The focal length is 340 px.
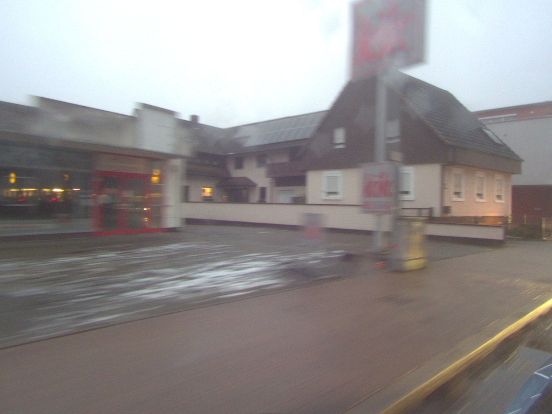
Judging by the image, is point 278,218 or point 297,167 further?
point 297,167

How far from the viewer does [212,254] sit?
9.08 metres

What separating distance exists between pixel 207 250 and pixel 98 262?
289 cm

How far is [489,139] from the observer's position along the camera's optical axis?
64.8 ft

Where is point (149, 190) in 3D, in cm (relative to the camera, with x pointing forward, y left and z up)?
(1391, 518, 63)

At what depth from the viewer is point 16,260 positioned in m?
7.69

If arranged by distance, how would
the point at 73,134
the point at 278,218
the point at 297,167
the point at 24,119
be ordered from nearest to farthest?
the point at 24,119, the point at 73,134, the point at 278,218, the point at 297,167

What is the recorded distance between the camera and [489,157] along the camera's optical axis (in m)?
18.2

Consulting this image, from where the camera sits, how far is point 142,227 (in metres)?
13.8

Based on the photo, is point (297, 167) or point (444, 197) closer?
point (444, 197)

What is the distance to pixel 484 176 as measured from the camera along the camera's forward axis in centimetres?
1922

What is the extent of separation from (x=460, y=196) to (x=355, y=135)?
6196 millimetres

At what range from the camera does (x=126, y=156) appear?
13189 mm

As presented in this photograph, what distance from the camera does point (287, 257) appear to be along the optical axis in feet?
27.5

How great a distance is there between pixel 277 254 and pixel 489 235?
823 cm

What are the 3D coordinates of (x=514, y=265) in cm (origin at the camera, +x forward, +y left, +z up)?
(822, -565, -133)

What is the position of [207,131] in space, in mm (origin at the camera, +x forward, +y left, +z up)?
(33704, 6831, 7180)

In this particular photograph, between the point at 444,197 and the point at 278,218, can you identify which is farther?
the point at 278,218

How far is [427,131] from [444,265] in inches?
451

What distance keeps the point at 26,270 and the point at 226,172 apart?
25146mm

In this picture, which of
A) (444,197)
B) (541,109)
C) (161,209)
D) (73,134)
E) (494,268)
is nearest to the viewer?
(494,268)

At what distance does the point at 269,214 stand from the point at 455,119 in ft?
37.1

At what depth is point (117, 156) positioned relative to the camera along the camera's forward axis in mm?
12899
